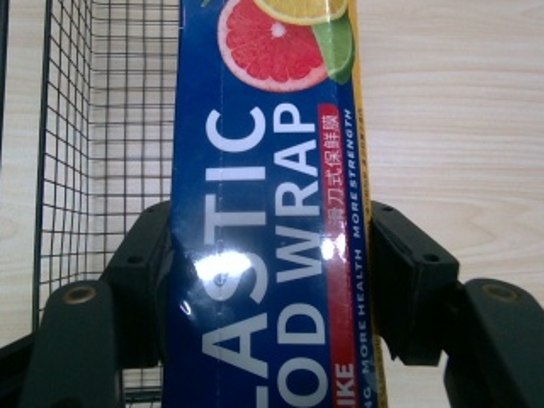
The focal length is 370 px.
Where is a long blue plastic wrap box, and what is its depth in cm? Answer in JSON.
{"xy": [266, 211], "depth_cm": 8.3}
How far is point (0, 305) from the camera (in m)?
0.246
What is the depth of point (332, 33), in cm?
9.2
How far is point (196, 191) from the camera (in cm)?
8.5
